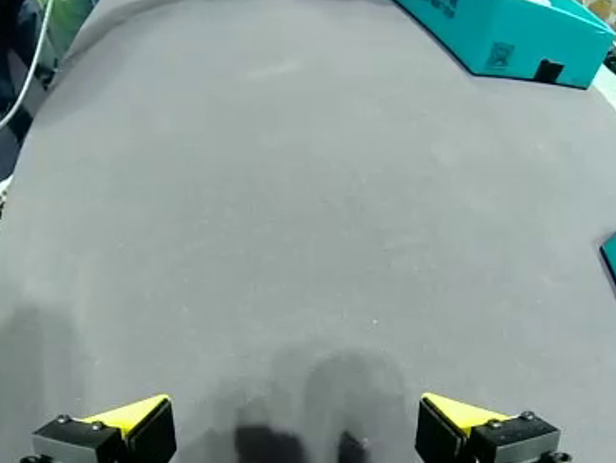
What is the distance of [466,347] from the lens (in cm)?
23.4

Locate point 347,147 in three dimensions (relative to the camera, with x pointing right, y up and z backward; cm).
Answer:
(3.8, 8.2, -33.6)

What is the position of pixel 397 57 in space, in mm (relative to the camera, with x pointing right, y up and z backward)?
(123, 244, -438)

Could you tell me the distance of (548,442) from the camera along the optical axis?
0.06m

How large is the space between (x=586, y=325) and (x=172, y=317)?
36.0 centimetres

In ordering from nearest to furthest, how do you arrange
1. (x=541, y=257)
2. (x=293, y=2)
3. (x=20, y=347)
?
(x=20, y=347), (x=541, y=257), (x=293, y=2)

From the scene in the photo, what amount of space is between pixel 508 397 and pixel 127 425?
254 millimetres

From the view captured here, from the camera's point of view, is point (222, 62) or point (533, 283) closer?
point (533, 283)

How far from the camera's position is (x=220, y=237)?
279 mm

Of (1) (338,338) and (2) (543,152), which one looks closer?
(1) (338,338)

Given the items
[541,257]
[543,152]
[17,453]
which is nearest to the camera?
[17,453]

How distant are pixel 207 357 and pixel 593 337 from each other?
33.6cm

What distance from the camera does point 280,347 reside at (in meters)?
0.23

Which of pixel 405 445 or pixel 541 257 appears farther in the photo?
pixel 541 257

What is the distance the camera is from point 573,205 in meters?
0.31

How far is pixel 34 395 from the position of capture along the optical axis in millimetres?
199

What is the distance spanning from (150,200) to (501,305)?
317 mm

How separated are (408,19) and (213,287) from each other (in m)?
0.55

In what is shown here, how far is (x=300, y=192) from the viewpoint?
0.30 metres

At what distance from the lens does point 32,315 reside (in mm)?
236

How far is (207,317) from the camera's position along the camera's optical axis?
0.24 metres

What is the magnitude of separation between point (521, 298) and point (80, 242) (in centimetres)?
39.2

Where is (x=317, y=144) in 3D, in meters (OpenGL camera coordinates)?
(0.009, 0.085, -0.337)
